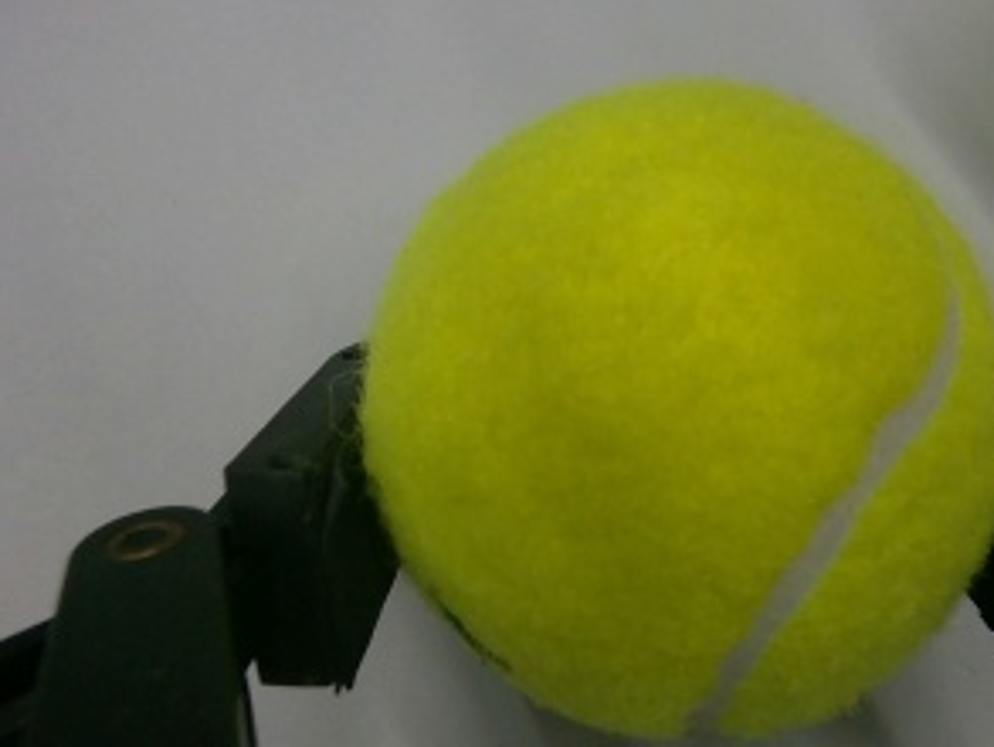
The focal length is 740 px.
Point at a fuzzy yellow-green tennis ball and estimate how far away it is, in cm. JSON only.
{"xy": [690, 412], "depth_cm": 5.3}
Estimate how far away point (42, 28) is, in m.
0.143
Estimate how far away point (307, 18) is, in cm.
14.3
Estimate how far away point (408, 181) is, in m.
0.131
